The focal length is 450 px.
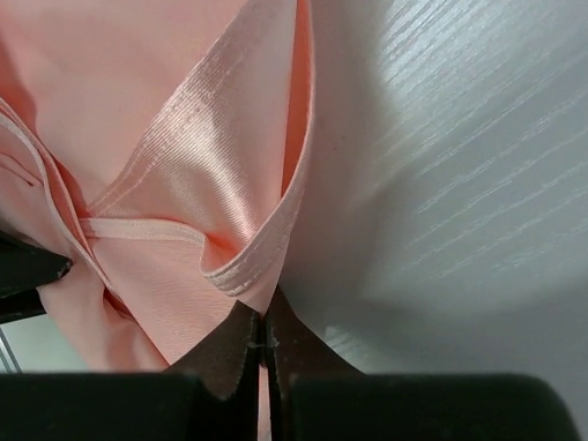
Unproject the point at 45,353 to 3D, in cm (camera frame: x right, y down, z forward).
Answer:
(-15.9, 8.6, 27.8)

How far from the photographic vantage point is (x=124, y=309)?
0.20m

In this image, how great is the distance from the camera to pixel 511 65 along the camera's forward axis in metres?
0.09

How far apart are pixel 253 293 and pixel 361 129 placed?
53 millimetres

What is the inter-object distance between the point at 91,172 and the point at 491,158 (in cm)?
15.5

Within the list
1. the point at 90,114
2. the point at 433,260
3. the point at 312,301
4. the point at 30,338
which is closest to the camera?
the point at 433,260

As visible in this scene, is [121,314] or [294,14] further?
[121,314]

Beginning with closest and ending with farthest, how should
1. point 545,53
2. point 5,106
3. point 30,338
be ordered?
point 545,53
point 5,106
point 30,338

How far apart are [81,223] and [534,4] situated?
0.19 m

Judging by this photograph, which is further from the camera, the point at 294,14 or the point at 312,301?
the point at 312,301

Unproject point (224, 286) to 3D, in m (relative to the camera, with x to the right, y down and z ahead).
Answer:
(-0.021, 0.020, 0.135)

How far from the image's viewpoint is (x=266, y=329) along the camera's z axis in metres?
0.10

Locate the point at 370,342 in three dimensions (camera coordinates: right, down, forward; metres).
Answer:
(0.022, 0.035, 0.131)

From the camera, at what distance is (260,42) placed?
12.1cm

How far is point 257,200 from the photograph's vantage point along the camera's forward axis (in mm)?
133

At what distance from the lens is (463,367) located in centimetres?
11.7

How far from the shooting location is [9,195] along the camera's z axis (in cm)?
21.4

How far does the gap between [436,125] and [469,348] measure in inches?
2.20

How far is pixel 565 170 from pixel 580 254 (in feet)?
0.06

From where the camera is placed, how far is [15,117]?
7.99 inches

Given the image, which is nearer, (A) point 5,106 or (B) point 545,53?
(B) point 545,53

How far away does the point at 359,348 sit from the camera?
13.4 centimetres

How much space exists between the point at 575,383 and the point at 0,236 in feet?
0.75
